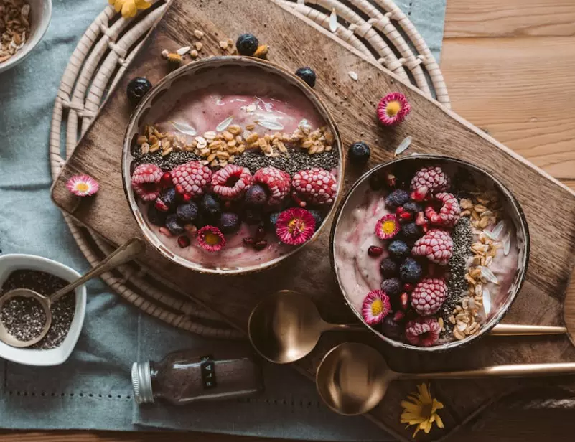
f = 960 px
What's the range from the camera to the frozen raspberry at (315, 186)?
22.0 inches.

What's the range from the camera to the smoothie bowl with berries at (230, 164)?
22.7 inches.

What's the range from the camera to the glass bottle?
24.4 inches.

